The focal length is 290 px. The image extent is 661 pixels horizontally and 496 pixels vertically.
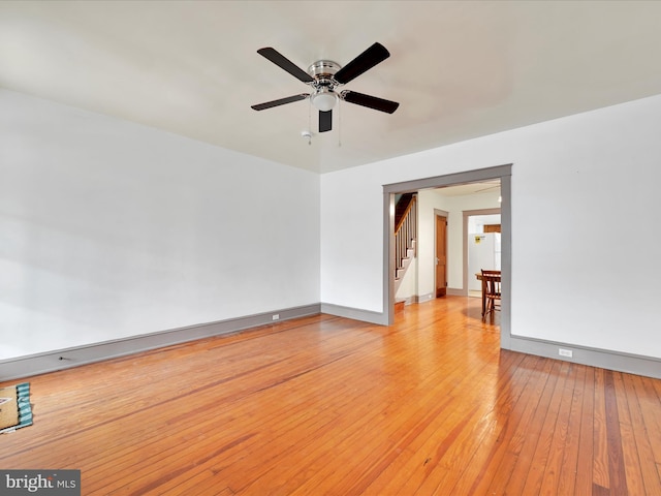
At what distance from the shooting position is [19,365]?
3.01 metres

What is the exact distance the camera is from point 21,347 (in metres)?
3.03

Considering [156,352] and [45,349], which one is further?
[156,352]

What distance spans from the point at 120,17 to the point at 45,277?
9.15 feet

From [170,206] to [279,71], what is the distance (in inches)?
99.7

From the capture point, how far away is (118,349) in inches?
142

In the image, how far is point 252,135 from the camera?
4105 millimetres

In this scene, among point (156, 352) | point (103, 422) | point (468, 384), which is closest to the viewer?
point (103, 422)

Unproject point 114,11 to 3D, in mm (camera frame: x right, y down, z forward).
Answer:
(-1453, -1584, 1946)

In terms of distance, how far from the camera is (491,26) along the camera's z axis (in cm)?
205

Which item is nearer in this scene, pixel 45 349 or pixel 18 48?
pixel 18 48

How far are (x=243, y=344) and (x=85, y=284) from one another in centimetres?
202

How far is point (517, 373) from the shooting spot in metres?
3.15

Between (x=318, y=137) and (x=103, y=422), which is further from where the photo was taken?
(x=318, y=137)

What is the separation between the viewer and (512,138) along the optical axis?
3.85m

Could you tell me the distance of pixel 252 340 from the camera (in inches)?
170

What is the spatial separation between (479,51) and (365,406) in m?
3.07

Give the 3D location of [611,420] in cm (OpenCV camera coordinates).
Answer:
(222, 136, 229)

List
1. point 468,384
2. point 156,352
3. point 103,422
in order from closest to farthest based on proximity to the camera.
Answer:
point 103,422, point 468,384, point 156,352

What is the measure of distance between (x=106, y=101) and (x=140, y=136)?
0.65 metres

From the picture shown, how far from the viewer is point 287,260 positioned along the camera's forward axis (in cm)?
560

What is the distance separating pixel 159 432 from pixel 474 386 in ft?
9.10

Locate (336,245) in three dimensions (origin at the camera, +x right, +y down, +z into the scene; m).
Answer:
(0.12, -0.05, 6.00)
